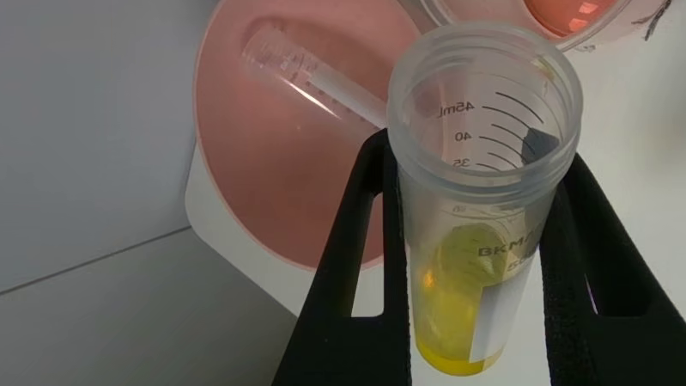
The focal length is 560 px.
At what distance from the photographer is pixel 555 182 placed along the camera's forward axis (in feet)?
0.322

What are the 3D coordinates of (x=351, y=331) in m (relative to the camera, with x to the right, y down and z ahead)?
(0.002, 0.019, 0.079)

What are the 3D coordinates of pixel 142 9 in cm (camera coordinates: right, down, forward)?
(-11.4, -10.7, 33.3)

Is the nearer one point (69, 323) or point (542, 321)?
point (542, 321)

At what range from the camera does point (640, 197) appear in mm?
254

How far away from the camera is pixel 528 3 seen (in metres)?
0.258

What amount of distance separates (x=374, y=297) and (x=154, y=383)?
0.303 m

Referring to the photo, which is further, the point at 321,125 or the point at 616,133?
the point at 321,125

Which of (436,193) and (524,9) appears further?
(524,9)

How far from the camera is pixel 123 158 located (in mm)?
385

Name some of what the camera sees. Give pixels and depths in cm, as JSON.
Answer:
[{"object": "red tube", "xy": [309, 76], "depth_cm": 29.0}, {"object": "yellow tube", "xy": [476, 204], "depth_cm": 9.6}]

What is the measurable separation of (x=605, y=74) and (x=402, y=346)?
0.733 ft

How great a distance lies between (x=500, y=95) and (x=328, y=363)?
6.9cm

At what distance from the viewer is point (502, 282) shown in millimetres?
118

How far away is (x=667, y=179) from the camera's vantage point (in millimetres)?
244

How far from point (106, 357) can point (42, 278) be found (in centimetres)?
12.5

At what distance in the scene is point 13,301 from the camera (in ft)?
1.249

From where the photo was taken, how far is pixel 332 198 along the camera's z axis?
1.065 feet
